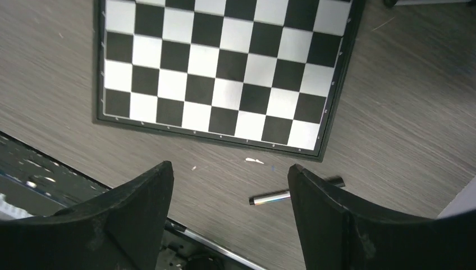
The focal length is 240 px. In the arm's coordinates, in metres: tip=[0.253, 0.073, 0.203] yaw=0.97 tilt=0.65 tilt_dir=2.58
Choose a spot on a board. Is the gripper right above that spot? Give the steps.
Board: pixel (222, 70)
Going straight down, the gripper lands at: (236, 122)
Error right in the image ≈ -0.018 m
Error up in the image ≈ 0.065 m
Image right, in the arm's axes = (cos(yaw), sin(yaw)) = (cos(0.97), sin(0.97)) = (0.565, 0.825)
Image up, in the arm's axes = (-sin(yaw), cos(yaw)) = (-0.825, 0.565)
Move = error right × image right + error up × image up = -0.018 × (0.565, 0.825) + 0.065 × (-0.825, 0.565) = (-0.064, 0.022) m
Goal = tip + move = (0.253, 0.073) + (-0.064, 0.022) = (0.189, 0.095) m
Length of the move = √((-0.064)² + 0.022²) = 0.068 m
Lined up (within 0.02 m)? 0.068 ≥ 0.02, so no
